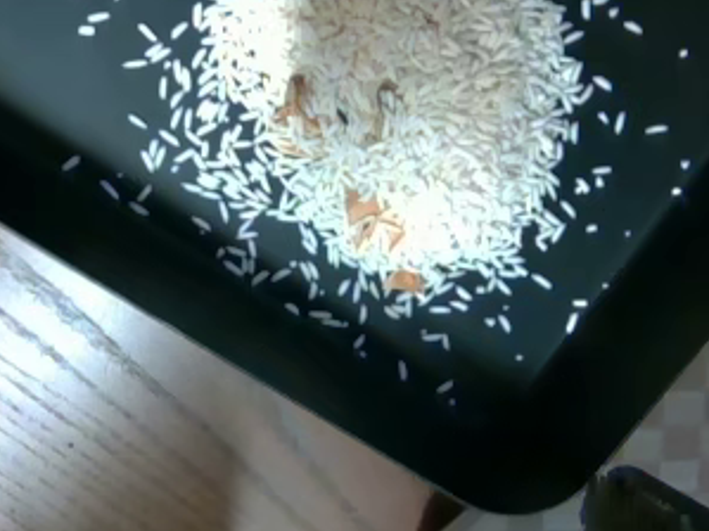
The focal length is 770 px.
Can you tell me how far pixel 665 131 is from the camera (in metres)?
0.236

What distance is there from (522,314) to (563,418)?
3.3 centimetres

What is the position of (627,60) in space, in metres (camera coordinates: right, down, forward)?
(0.078, -0.059, 0.229)

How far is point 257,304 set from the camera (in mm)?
236

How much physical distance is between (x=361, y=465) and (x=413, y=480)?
18mm

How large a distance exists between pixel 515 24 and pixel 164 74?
0.330 feet

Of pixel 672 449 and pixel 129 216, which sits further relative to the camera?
pixel 672 449

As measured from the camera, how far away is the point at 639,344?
0.232 m

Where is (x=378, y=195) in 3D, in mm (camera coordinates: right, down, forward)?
(6, -21, 230)

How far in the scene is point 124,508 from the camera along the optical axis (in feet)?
0.846

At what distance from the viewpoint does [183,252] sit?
0.758ft

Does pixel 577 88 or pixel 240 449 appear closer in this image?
pixel 577 88

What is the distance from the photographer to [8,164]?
0.705ft

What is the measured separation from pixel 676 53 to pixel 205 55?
0.136 metres

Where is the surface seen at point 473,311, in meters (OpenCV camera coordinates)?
(0.036, 0.014, 0.246)

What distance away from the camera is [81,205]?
0.221 meters

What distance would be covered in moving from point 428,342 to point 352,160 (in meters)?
0.064

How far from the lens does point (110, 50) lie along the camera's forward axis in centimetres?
21.4

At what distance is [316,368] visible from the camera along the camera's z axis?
23.2cm

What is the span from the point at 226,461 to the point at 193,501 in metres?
0.019

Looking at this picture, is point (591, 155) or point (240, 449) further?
point (240, 449)
